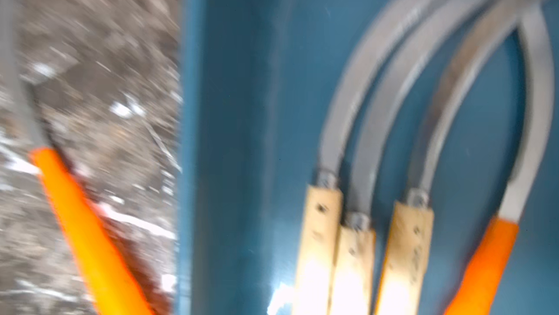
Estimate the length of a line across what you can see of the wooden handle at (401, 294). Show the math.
True size ≈ 2.2 cm
Edges: (379, 290), (419, 297)
Size in pixels = sqrt((419 - 379)^2 + (297 - 290)^2) = 41 px
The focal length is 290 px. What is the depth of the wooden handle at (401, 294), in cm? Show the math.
Depth = focal length * true size / size in pixels = 290 * 2.2 / 41 = 15.6 cm
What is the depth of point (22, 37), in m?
0.208
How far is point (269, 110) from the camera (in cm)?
18.2
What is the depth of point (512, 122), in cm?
17.1
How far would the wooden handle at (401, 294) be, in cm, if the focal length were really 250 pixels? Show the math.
Depth = focal length * true size / size in pixels = 250 * 2.2 / 41 = 13.4 cm
